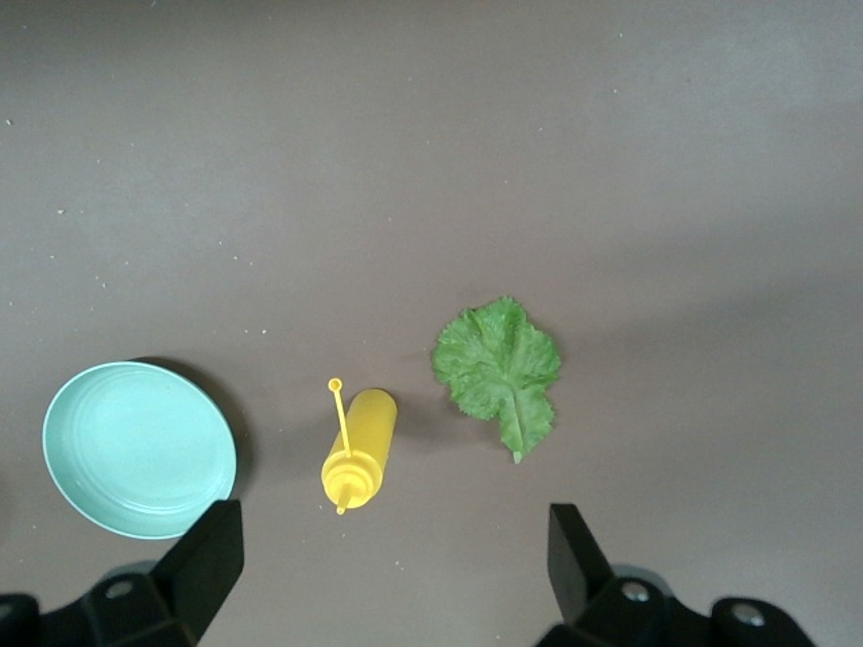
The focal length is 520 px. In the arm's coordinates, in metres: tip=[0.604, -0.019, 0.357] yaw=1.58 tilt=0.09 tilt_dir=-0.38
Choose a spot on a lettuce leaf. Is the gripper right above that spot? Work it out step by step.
Lettuce leaf: at (495, 363)
Going straight down, the gripper lands at: (432, 314)
Error right in the image ≈ 0.061 m
Error up in the image ≈ -0.048 m
Image right, in the arm's axes = (cos(yaw), sin(yaw)) = (cos(1.58), sin(1.58)) = (-0.009, 1.000)
Image up, in the arm's axes = (-sin(yaw), cos(yaw)) = (-1.000, -0.009)
Move = error right × image right + error up × image up = 0.061 × (-0.009, 1.000) + (-0.048) × (-1.000, -0.009) = (0.047, 0.061) m
Target = tip + move = (0.604, -0.019) + (0.047, 0.061) = (0.651, 0.042) m
Distance to move = √(0.047² + 0.061²) = 0.077 m
Lined up (within 0.02 m)? 0.077 ≥ 0.02, so no
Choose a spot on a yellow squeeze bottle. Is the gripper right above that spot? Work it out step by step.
Yellow squeeze bottle: at (352, 472)
Going straight down, the gripper lands at: (432, 314)
Error right in the image ≈ -0.057 m
Error up in the image ≈ -0.093 m
Image right, in the arm's axes = (cos(yaw), sin(yaw)) = (cos(1.58), sin(1.58)) = (-0.009, 1.000)
Image up, in the arm's axes = (-sin(yaw), cos(yaw)) = (-1.000, -0.009)
Move = error right × image right + error up × image up = -0.057 × (-0.009, 1.000) + (-0.093) × (-1.000, -0.009) = (0.094, -0.056) m
Target = tip + move = (0.604, -0.019) + (0.094, -0.056) = (0.698, -0.075) m
Distance to move = √(0.094² + (-0.056)²) = 0.109 m
Lined up (within 0.02 m)? 0.109 ≥ 0.02, so no
